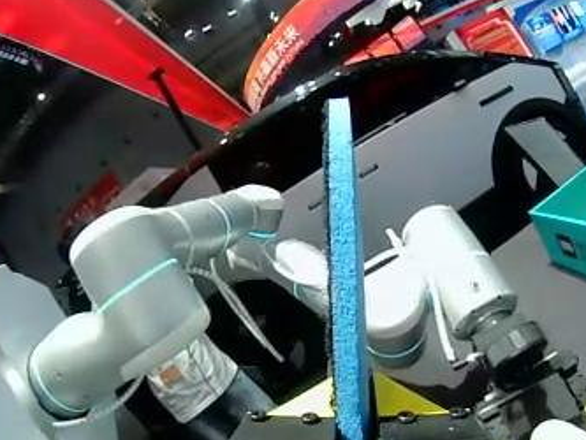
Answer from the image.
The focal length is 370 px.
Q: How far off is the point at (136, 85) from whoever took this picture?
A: Approximately 585 cm
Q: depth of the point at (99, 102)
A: Approximately 595 cm
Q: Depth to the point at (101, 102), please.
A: Approximately 596 cm
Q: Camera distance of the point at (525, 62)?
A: Approximately 238 cm
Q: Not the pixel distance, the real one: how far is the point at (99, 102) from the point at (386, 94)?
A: Approximately 557 cm
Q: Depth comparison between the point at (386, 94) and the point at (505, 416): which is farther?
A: The point at (386, 94)
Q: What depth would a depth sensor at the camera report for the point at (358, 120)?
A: Approximately 262 cm
